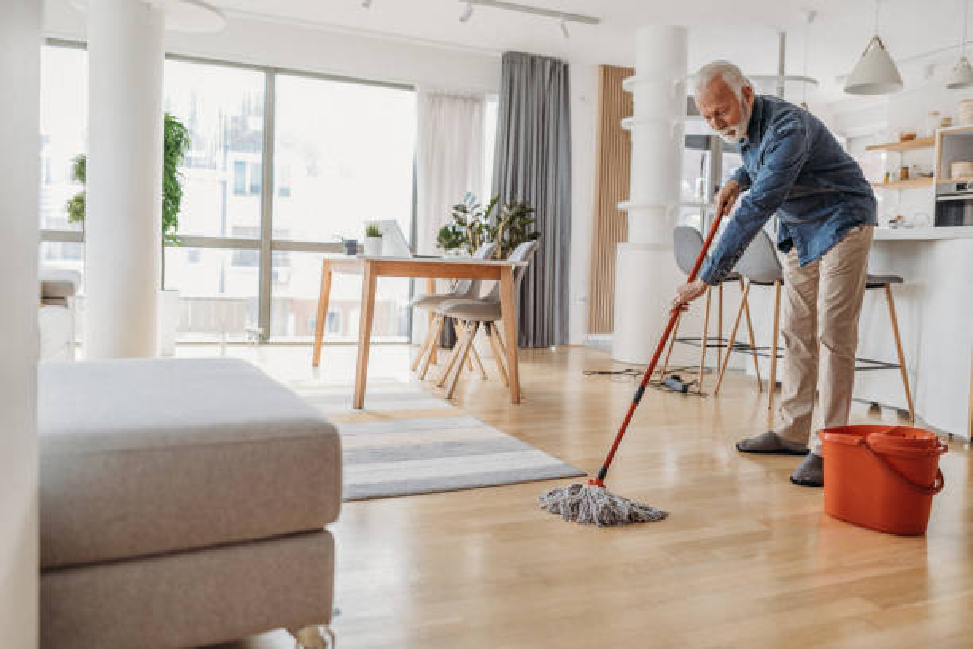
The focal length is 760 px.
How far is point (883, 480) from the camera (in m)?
1.98
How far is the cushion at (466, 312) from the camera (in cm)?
378.7
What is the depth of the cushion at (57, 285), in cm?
318.9
